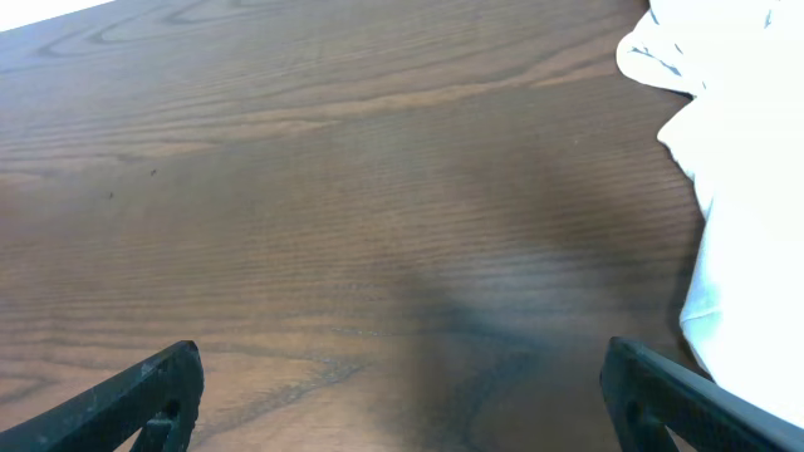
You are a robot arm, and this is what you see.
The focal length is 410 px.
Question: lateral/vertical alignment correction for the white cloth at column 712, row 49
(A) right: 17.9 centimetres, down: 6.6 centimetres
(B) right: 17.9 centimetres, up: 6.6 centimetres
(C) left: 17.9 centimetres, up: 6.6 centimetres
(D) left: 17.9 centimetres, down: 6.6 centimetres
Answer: B

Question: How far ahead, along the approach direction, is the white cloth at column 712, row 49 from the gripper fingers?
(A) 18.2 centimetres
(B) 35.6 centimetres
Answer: A

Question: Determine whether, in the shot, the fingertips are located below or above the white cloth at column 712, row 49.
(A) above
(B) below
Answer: B

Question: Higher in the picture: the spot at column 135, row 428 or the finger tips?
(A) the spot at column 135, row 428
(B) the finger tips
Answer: B

